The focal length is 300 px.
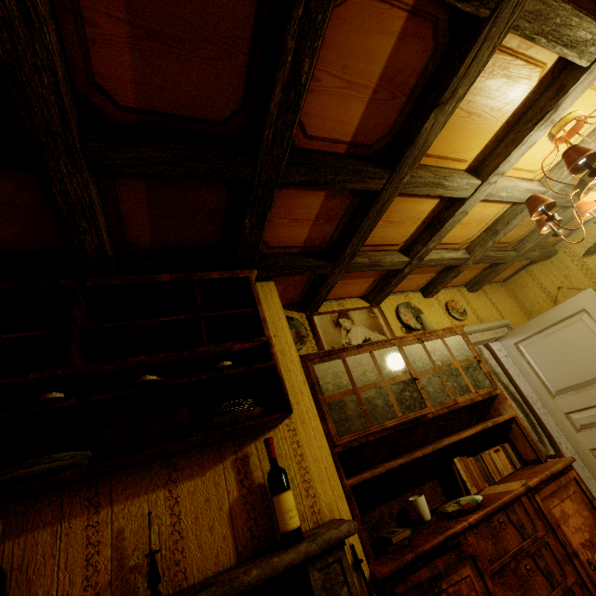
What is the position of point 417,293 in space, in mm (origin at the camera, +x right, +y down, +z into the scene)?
(1507, -53, 3754)

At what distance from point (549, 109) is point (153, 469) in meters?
2.96

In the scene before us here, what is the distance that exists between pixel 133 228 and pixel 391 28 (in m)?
1.58

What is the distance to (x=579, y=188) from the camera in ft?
6.22

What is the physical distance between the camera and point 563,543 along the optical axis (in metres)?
1.88

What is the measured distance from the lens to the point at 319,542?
52.9 inches

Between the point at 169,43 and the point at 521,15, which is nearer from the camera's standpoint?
the point at 169,43

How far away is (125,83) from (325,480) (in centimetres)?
211

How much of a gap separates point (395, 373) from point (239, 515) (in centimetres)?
144

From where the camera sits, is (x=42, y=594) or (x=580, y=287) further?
(x=580, y=287)

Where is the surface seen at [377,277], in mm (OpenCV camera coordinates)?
(841, -212, 3148)

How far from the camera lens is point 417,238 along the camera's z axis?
2.70m

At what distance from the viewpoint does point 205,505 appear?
147 cm

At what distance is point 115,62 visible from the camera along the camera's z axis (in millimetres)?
1075

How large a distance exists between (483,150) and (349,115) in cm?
113

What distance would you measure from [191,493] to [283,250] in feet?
5.28

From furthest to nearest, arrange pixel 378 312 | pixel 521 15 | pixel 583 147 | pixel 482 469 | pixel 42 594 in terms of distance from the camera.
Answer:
1. pixel 378 312
2. pixel 482 469
3. pixel 583 147
4. pixel 521 15
5. pixel 42 594

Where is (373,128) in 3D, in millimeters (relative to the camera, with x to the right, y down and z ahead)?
(414, -927, 1626)

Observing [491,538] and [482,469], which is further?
[482,469]

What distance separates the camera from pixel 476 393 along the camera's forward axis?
2.54 meters

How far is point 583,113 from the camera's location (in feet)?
6.49

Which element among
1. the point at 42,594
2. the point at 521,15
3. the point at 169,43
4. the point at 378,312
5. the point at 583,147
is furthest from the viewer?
the point at 378,312

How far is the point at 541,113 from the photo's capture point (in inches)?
70.1
